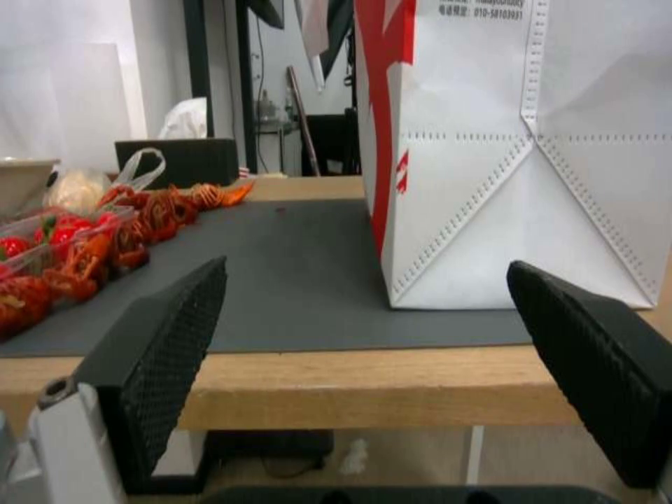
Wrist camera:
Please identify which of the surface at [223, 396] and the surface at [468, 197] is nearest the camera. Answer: The surface at [223, 396]
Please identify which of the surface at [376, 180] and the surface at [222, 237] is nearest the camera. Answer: The surface at [376, 180]
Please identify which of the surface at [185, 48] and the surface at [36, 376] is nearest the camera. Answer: The surface at [36, 376]
